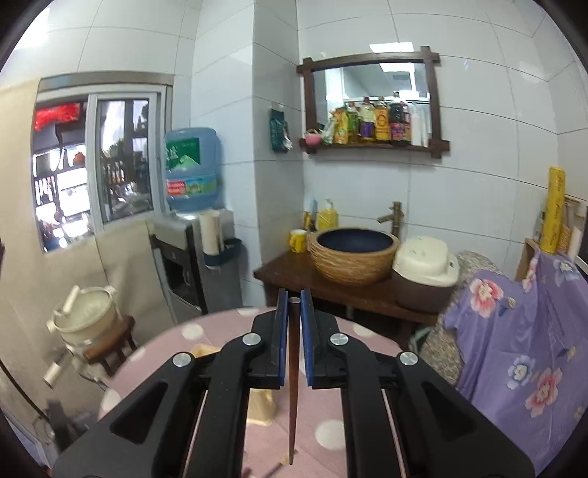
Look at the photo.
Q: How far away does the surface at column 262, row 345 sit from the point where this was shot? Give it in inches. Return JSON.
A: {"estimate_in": 2.9}
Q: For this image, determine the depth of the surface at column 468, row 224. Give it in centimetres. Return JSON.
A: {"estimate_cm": 85.2}
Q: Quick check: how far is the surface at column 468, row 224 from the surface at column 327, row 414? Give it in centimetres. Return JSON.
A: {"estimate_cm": 101.4}
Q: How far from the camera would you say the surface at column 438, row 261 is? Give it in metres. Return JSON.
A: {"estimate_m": 0.586}
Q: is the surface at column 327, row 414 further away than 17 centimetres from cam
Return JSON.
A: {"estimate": true}
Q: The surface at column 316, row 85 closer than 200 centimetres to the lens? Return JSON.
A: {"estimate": true}
